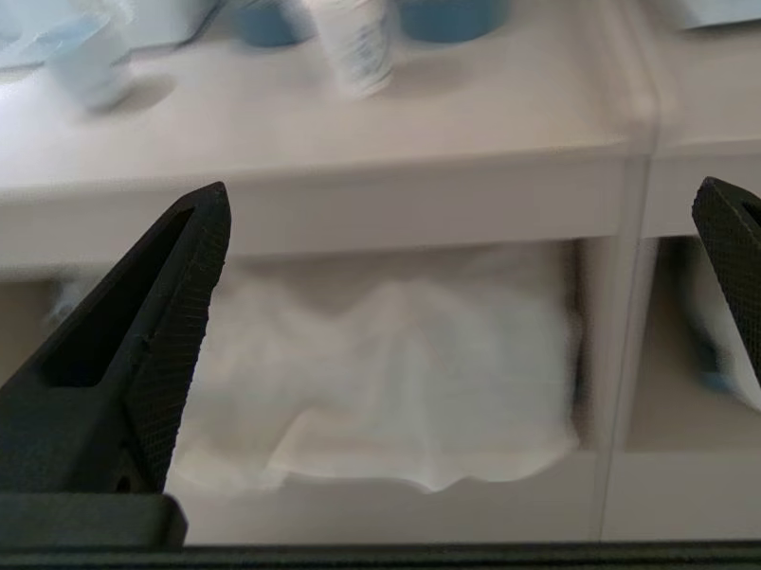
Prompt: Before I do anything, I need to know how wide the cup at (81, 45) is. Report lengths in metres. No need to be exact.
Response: Maybe 0.07 metres.

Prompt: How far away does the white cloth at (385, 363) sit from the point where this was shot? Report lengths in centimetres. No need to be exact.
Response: Around 80 centimetres.

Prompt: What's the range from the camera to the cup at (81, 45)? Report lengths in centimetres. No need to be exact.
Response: Its depth is about 58 centimetres.

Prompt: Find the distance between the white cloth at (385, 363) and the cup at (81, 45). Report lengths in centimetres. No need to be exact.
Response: ~49 centimetres

